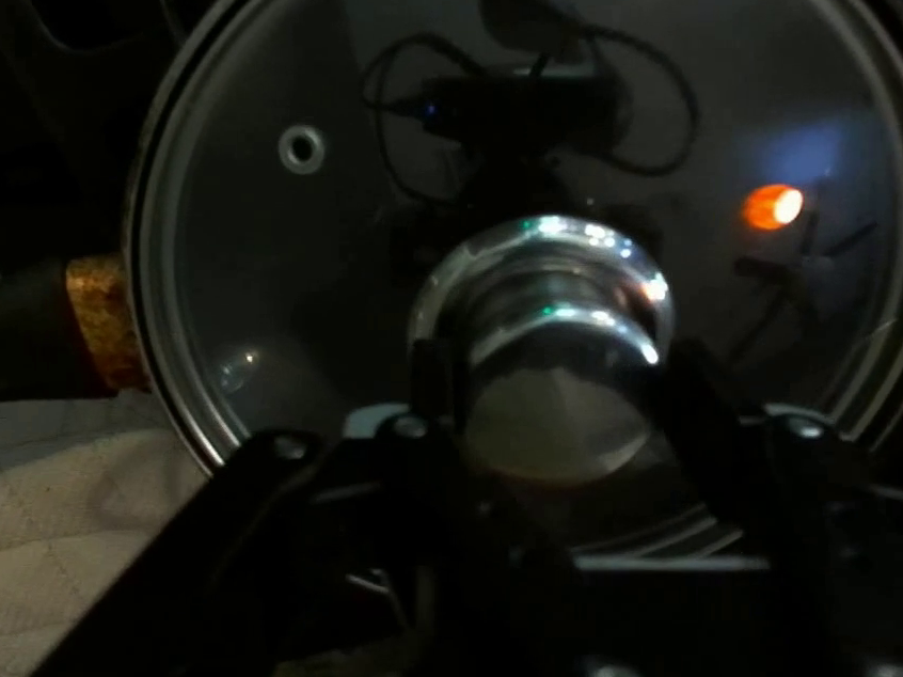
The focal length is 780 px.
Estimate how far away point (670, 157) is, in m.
0.179
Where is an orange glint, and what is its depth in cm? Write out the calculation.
Pixel: (775, 207)
Endpoints: (743, 208), (804, 208)
Span in pixels = 804 − 743 = 61 px
True span ≈ 1.4 cm
Depth = focal length × true span / span in pixels = 780 × 1.4 / 61 = 17.9 cm
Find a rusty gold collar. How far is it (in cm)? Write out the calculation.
Pixel: (100, 320)
Endpoints: (89, 257), (119, 389)
Span in pixels = √((119 − 89)² + (389 − 257)²) = 135 px
True span ≈ 3.5 cm
Depth = focal length × true span / span in pixels = 780 × 3.5 / 135 = 20.2 cm
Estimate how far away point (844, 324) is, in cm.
19.8
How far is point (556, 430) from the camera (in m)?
0.160
